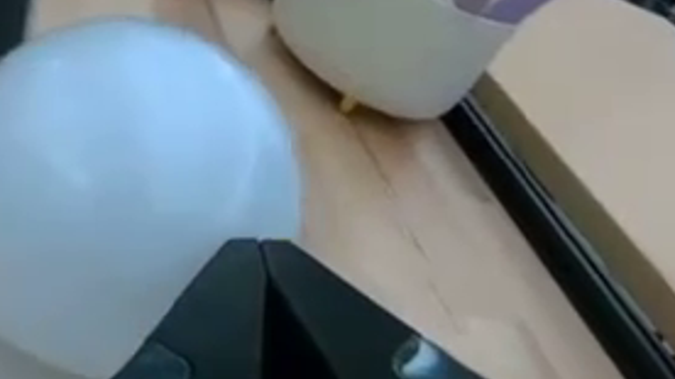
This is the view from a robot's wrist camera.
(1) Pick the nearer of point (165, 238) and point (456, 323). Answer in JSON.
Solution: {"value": "point (165, 238)"}
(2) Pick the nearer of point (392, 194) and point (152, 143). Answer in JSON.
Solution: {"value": "point (152, 143)"}
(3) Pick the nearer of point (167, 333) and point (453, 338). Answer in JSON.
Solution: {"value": "point (167, 333)"}
